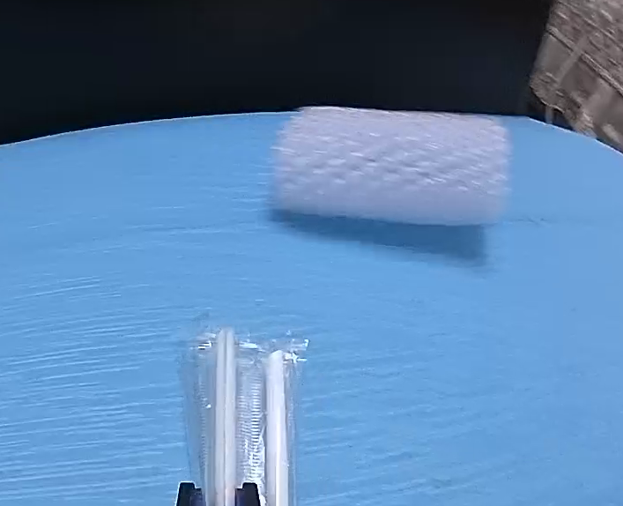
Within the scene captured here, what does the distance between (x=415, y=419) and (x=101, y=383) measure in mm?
90

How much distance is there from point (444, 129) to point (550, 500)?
0.131 m

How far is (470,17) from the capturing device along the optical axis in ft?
0.867

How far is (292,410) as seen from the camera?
14.3 cm

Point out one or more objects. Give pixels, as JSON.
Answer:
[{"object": "white foam net sleeve", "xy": [392, 178]}]

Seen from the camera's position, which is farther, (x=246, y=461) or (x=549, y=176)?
(x=549, y=176)

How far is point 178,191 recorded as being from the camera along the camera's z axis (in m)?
0.208

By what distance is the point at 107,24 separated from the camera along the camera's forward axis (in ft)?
0.708

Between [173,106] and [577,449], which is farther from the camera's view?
[173,106]

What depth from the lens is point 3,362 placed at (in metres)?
0.139

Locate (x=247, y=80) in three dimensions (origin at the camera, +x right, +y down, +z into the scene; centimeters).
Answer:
(-2.8, -8.5, 25.5)

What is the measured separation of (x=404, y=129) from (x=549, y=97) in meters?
0.908

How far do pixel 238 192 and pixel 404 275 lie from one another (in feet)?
0.235

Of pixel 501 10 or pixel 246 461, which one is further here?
pixel 501 10

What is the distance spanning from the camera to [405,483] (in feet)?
0.435

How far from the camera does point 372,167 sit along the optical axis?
7.56 inches

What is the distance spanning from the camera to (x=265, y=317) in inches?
6.58

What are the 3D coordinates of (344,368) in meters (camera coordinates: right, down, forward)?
(0.010, 0.033, 0.157)
